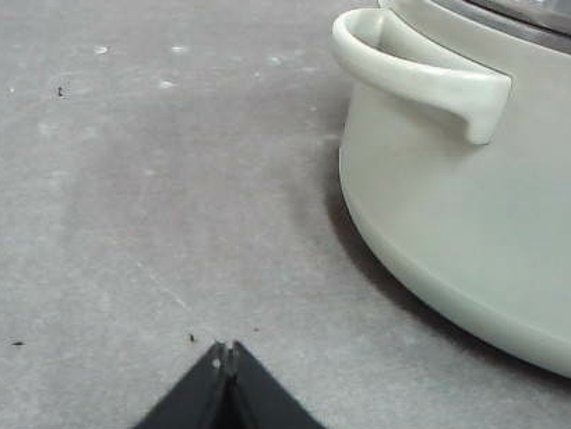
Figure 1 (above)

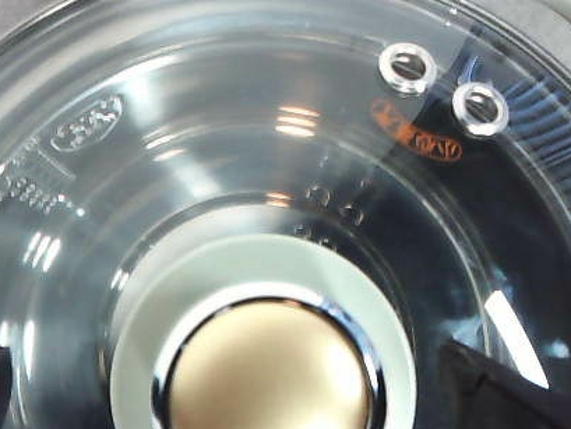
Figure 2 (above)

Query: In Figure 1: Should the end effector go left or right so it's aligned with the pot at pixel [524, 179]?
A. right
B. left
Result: A.
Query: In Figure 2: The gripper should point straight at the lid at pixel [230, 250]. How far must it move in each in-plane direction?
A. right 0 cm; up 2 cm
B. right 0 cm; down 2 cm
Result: A.
